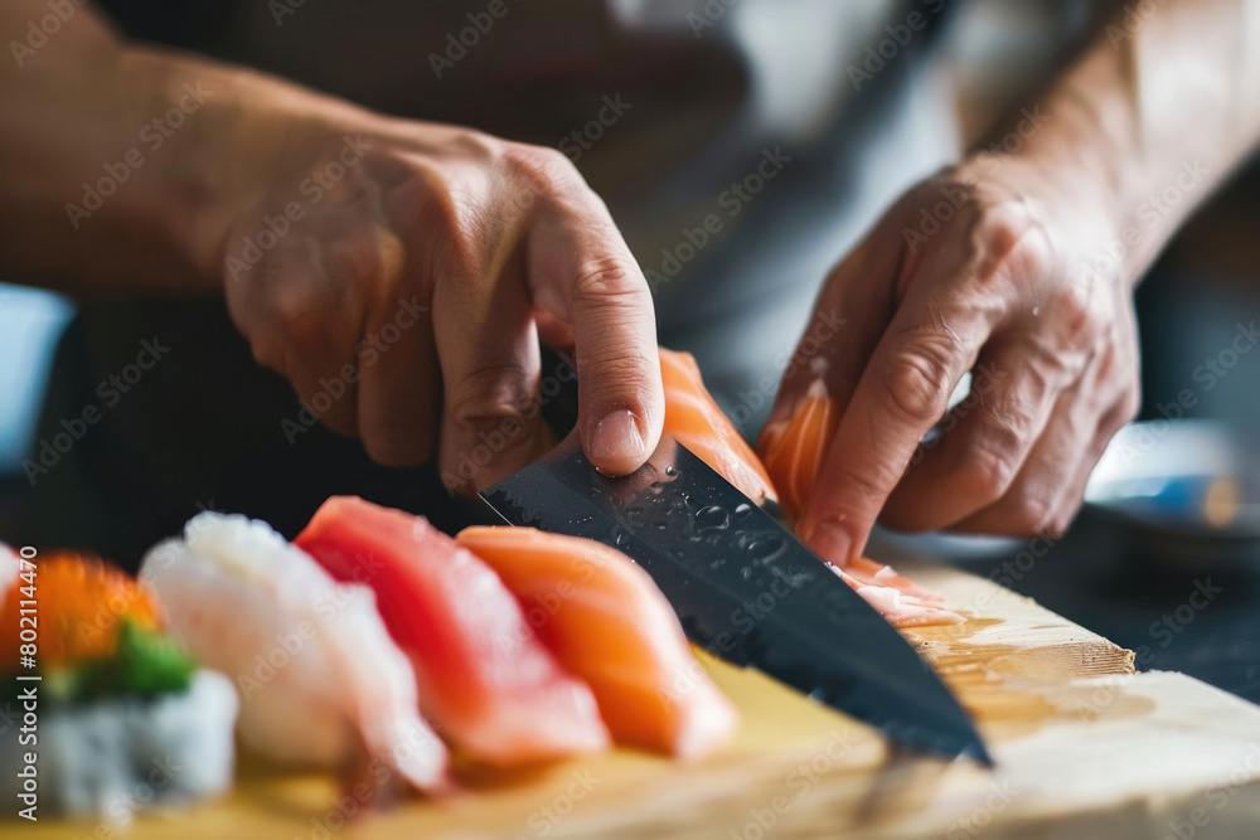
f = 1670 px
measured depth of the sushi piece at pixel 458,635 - 34.1 cm
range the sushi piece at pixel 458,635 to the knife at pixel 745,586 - 7.0 cm
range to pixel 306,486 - 54.5 cm
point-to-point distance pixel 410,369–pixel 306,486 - 8.8 cm
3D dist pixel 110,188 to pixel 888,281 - 24.9 cm
